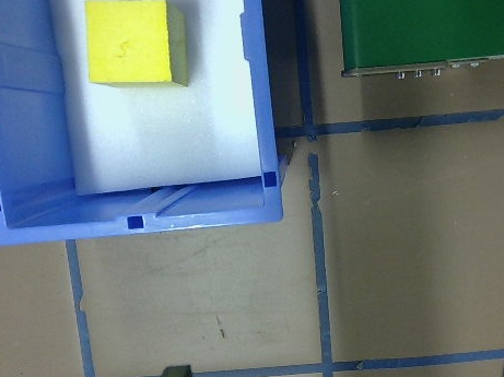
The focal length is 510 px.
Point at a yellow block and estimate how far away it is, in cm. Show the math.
Position in the image: (132, 42)
Edges: (86, 43), (186, 43)
Apparent size = 186 - 86 = 100 px
Physical size ~ 7.7 cm
Distance = focal length * physical size / apparent size = 510 * 7.7 / 100 = 39.3 cm
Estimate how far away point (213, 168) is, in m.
0.444
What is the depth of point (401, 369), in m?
0.508
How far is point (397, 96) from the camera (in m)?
0.468
